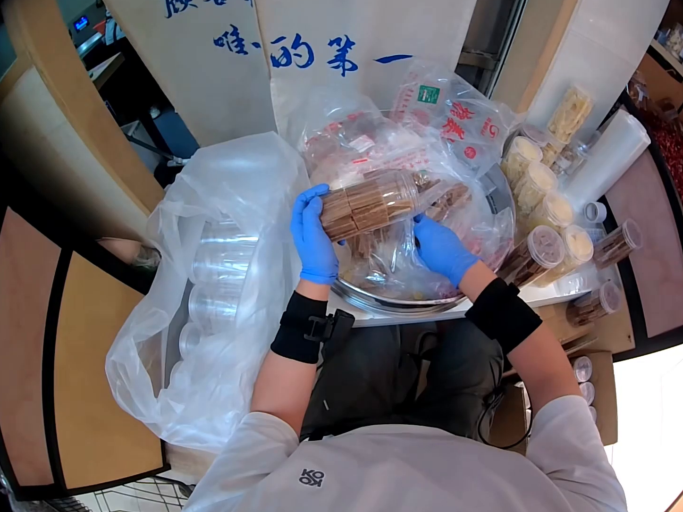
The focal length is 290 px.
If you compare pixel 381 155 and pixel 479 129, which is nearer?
pixel 479 129

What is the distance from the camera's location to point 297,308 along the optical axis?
0.405 m

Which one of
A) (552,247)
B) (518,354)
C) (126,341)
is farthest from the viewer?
(552,247)

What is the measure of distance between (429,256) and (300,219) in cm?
22.0

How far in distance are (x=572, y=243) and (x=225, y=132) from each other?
1.153 meters

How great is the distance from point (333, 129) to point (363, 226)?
0.288 m

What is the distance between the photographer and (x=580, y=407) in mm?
224

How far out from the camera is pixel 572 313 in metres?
0.555

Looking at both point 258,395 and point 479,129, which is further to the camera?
point 479,129

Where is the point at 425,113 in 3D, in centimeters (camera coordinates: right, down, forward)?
(18.3, -32.2, 57.5)

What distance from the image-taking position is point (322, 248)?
390 mm

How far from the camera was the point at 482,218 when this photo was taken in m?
0.559

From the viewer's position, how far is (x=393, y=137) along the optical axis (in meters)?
0.608

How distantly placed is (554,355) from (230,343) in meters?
0.446

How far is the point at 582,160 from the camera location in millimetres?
490

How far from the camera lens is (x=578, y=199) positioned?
0.577m

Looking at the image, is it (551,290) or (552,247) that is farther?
(551,290)

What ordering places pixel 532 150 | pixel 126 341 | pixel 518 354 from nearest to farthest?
pixel 126 341
pixel 518 354
pixel 532 150

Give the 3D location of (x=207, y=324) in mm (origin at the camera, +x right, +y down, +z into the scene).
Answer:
(-263, 132, 512)

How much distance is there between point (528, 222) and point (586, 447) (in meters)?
0.443

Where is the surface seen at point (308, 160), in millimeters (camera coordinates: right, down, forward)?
(-68, -190, 557)

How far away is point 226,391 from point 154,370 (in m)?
0.176

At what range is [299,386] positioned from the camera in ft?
1.244
